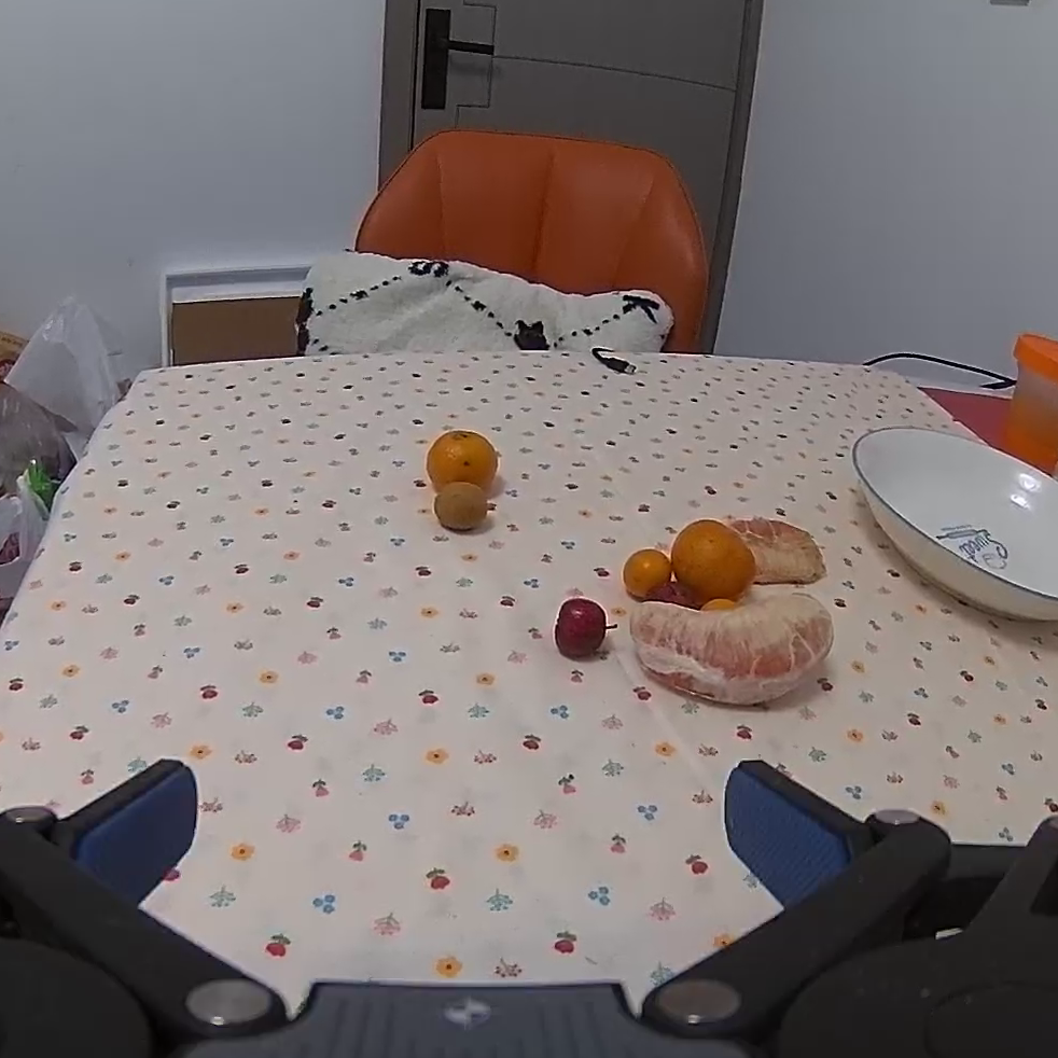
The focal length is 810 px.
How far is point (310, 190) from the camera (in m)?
1.53
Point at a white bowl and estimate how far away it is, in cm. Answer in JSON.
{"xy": [997, 531], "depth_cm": 43.6}
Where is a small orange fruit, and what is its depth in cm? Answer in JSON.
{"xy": [709, 555], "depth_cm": 34.4}
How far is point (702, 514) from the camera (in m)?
0.43
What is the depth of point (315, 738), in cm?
28.3
